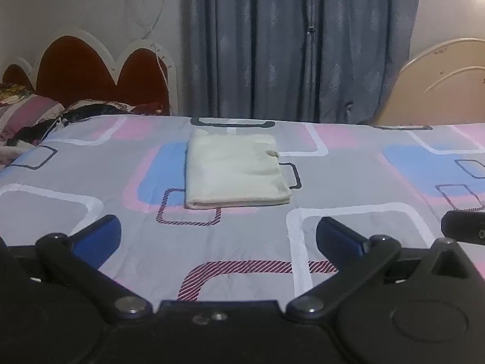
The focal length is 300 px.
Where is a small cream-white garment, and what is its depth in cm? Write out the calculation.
Pixel: (230, 169)
Edges: (186, 169), (280, 169)
Size in the image = 280 - 186 = 94 px
True size: about 17.3 cm
Depth = focal length * true size / size in the image = 300 * 17.3 / 94 = 55.2 cm
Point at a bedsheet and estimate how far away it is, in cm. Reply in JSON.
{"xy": [383, 180], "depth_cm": 55.2}
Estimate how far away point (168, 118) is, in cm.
87.1
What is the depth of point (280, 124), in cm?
85.4
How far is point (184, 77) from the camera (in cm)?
169.3
